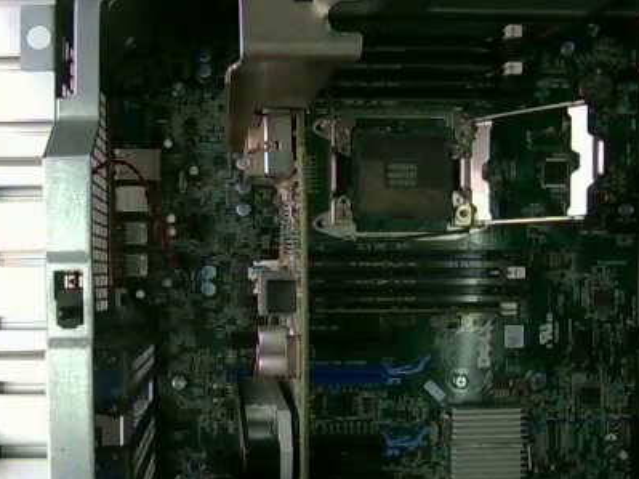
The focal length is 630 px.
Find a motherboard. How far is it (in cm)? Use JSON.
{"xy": [465, 244], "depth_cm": 36.7}
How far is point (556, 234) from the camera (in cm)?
36.9
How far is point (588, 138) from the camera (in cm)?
31.7
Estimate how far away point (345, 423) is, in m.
0.37
